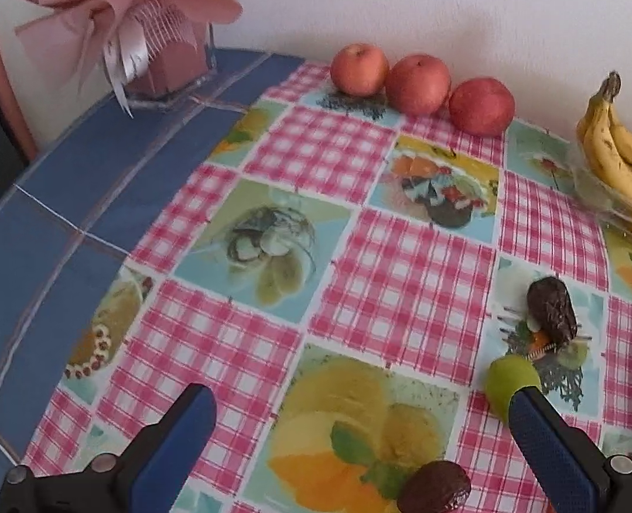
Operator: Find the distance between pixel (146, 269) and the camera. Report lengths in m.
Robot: 0.28 m.
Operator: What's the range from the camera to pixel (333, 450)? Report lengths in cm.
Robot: 20 cm.
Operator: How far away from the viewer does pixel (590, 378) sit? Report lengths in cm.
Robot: 21 cm.
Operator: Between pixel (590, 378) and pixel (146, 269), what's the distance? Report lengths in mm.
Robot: 374 mm.
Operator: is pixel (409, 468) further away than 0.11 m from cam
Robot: Yes.
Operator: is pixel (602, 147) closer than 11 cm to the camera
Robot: No.
